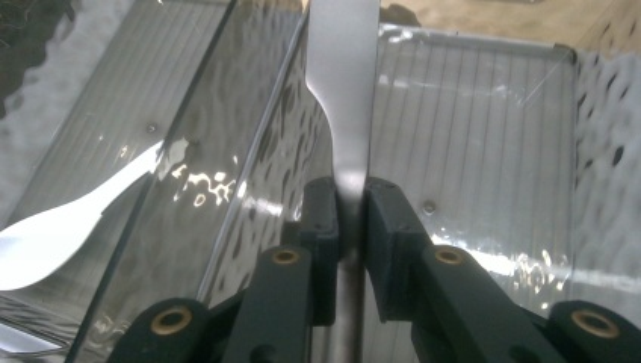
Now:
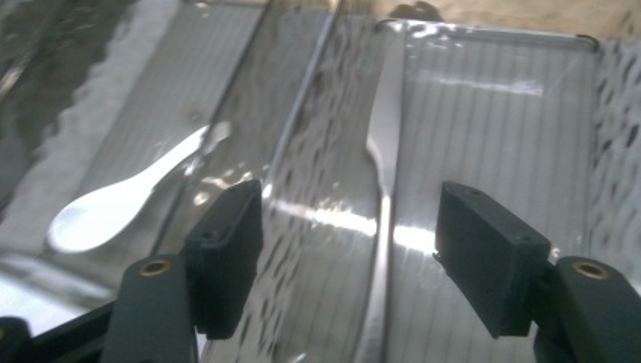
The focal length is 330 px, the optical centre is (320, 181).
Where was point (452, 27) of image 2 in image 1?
[428, 33]
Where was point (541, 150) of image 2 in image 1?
[523, 165]
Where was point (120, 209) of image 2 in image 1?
[64, 236]
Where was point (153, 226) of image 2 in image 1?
[105, 252]
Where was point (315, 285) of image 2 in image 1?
hidden
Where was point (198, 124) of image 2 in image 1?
[156, 137]
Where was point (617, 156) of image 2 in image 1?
[601, 175]
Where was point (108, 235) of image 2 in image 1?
[49, 267]
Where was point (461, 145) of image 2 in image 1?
[442, 160]
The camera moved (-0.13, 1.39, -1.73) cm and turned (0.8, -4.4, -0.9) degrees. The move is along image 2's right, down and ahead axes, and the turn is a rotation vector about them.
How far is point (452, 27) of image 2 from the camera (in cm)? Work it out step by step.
Same point in image 1: (428, 33)
Lens distortion: small
Corrected for the turn = (428, 33) rotated by (-0.8, 4.4, 0.9) degrees = (458, 36)
Shift in y = 36 − 27 = 9 px, too small to triangulate
Depth by eye ≈ 24.3 cm
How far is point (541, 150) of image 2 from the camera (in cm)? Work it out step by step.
Same point in image 1: (523, 165)
Lens distortion: small
Corrected for the turn = (523, 165) rotated by (-0.8, 4.4, 0.9) degrees = (560, 172)
Shift in y = 172 − 150 = 22 px
Pixels from centre = 172 − 181 = -9 px
Depth = (focal length × move down − pixels from centre × move ahead) ÷ shift = (330 × 1.39 − (-9) × (-1.73)) ÷ 22 = (458.7 − 15.57) ÷ 22 = 443.13 ÷ 22 = 20.1 cm
